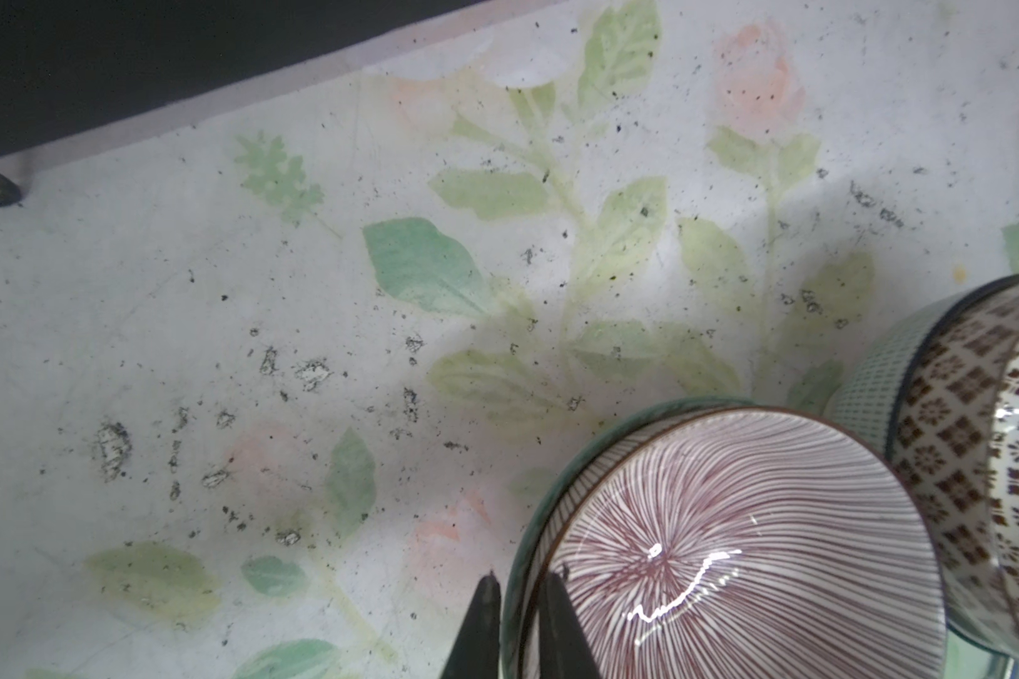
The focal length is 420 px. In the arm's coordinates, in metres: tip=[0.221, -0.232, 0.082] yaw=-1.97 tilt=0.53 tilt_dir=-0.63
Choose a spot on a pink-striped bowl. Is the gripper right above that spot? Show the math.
Pink-striped bowl: at (742, 558)
Spot straight below the gripper: (492, 510)
Offset right in the picture ≈ 0.076 m
Offset up in the picture ≈ -0.006 m
Picture right, in the arm's axes = (cos(yaw), sin(yaw)) = (cos(-1.97), sin(-1.97)) = (-0.389, -0.921)
Picture up, in the arm's axes = (-sin(yaw), cos(yaw)) = (0.921, -0.389)
Move = offset right × picture right + offset up × picture up = 0.076 × (-0.389, -0.921) + (-0.006) × (0.921, -0.389) = (-0.035, -0.068) m
Target = tip + move = (0.221, -0.232) + (-0.035, -0.068) = (0.186, -0.300) m
Length of the move = √((-0.035)² + (-0.068)²) = 0.076 m
Lined up (within 0.02 m)? 0.076 ≥ 0.02, so no
